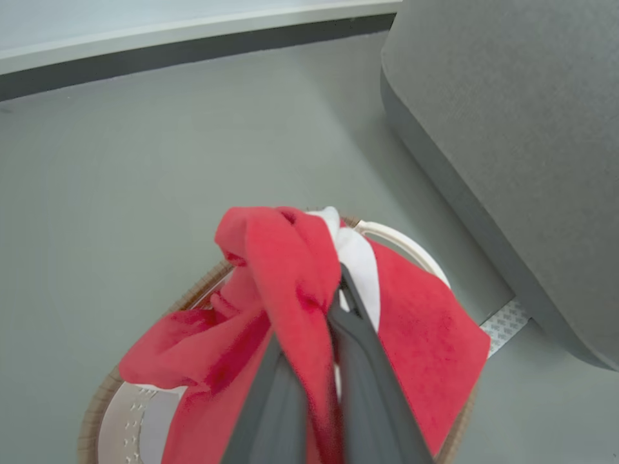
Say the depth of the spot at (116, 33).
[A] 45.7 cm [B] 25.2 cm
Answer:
[A] 45.7 cm
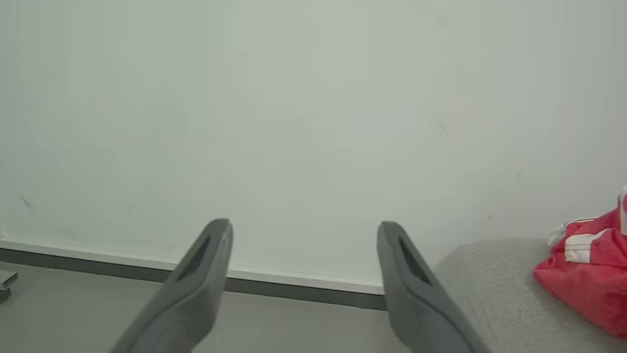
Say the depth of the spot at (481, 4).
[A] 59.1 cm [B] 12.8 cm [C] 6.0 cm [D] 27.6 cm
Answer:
[A] 59.1 cm
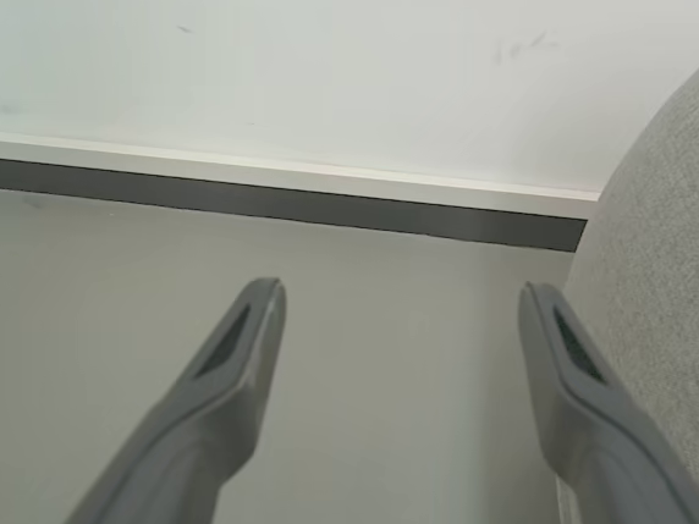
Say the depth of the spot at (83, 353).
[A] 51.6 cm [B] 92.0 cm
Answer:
[A] 51.6 cm
